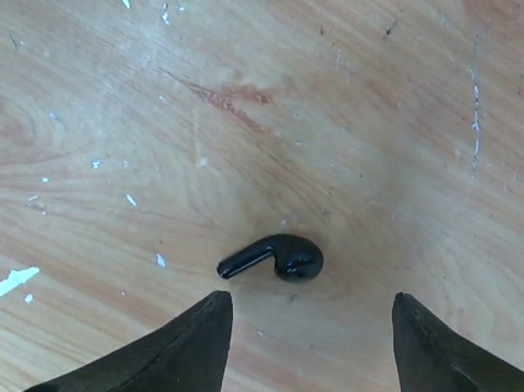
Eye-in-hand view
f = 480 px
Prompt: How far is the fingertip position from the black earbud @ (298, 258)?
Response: roughly 0.015 m

